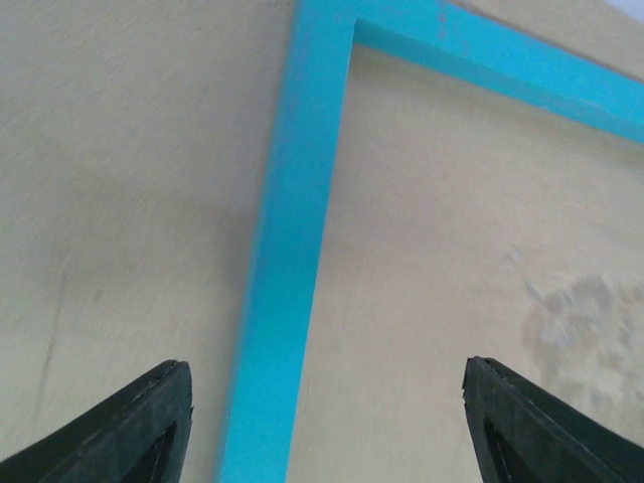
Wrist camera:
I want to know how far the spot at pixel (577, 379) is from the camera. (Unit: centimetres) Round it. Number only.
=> 18
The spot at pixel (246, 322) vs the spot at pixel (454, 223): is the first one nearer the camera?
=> yes
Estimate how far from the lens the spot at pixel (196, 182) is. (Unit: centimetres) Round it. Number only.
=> 13
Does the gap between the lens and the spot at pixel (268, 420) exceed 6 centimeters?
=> yes
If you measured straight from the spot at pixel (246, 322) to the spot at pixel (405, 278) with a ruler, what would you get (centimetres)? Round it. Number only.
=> 6
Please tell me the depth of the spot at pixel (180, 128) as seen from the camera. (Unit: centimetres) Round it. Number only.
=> 13
